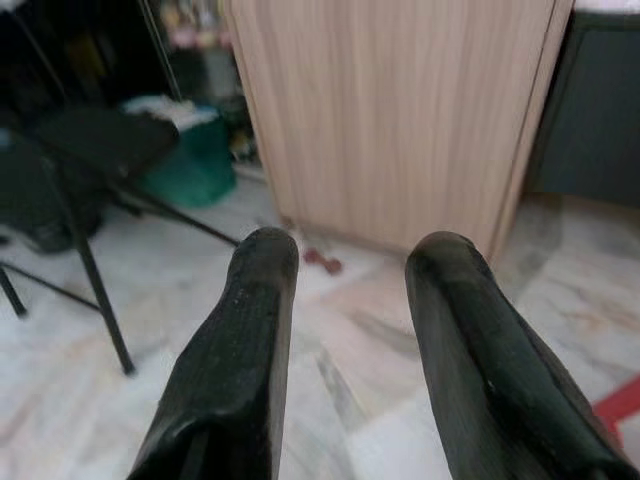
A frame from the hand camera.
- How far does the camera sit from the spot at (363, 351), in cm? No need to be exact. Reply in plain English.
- About 91 cm.
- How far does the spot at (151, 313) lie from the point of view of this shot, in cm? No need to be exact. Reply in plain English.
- Roughly 104 cm.
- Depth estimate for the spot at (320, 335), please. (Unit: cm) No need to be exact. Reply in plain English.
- Estimated at 95 cm.
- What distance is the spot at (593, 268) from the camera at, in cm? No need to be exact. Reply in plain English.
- Approximately 101 cm.
